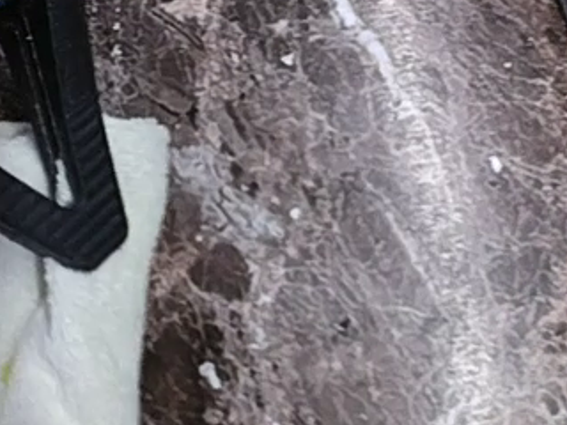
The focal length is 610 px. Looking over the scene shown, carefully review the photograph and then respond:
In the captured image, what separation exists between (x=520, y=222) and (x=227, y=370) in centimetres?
9.7

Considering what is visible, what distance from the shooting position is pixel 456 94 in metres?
0.18

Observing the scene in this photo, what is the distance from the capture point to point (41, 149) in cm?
13.3

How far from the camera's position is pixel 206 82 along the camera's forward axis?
18.0 cm

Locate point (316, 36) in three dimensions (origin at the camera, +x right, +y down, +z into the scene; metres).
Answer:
(0.011, -0.055, 0.184)

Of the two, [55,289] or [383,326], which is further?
[383,326]

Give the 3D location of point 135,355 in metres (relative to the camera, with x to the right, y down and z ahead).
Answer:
(-0.035, 0.034, 0.138)

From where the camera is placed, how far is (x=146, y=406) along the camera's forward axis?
0.16 meters

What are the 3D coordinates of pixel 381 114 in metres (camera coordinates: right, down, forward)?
(0.030, -0.029, 0.180)

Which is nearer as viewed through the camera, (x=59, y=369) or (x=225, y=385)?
(x=59, y=369)

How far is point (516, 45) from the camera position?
187mm

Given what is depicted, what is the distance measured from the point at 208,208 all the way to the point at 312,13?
70 mm

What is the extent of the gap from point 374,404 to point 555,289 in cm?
6.5

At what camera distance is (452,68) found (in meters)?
0.18

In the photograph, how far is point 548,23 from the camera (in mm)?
189

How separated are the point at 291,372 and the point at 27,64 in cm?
10.6

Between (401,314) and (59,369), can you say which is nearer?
(59,369)

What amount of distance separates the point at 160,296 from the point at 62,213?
5.3 cm

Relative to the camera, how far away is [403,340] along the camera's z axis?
0.17 metres

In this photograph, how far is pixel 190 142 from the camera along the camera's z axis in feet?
0.58

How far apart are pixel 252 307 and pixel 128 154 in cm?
5.7
